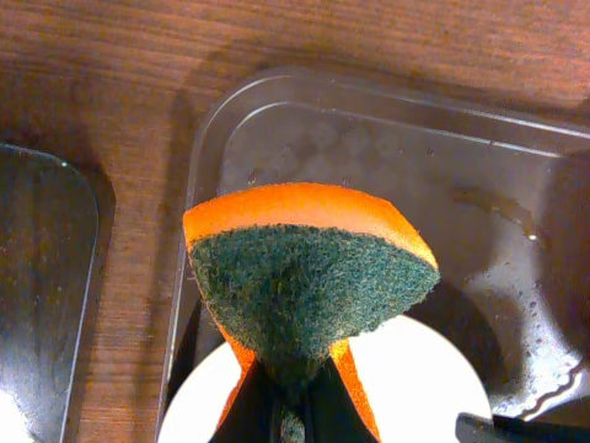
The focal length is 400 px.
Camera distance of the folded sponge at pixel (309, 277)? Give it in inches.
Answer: About 3.1 in.
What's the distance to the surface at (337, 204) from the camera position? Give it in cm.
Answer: It's about 8.6 cm away.
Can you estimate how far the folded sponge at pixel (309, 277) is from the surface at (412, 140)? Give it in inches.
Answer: Close to 6.1 in.
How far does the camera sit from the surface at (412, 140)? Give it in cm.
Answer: Estimated at 21.2 cm.
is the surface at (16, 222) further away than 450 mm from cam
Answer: Nope
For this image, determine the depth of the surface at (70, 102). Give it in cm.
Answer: Maybe 19.6 cm.
